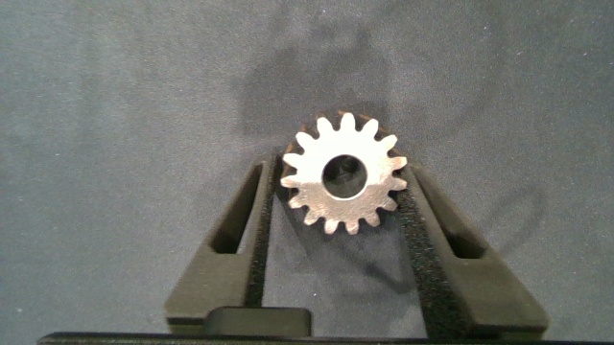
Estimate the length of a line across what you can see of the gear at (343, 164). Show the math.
Real size ≈ 3.8 cm
Edge pixels: (343, 114), (343, 222)
Size in pixels = 222 − 114 = 108 px
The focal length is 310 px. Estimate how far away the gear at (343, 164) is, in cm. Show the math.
Depth = focal length × real size / size in pixels = 310 × 3.8 / 108 = 10.9 cm
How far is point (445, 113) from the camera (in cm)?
12.2
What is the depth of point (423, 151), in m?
0.126
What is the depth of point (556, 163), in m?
0.128
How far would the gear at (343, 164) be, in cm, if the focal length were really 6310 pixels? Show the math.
Depth = focal length × real size / size in pixels = 6310 × 3.8 / 108 = 222.0 cm
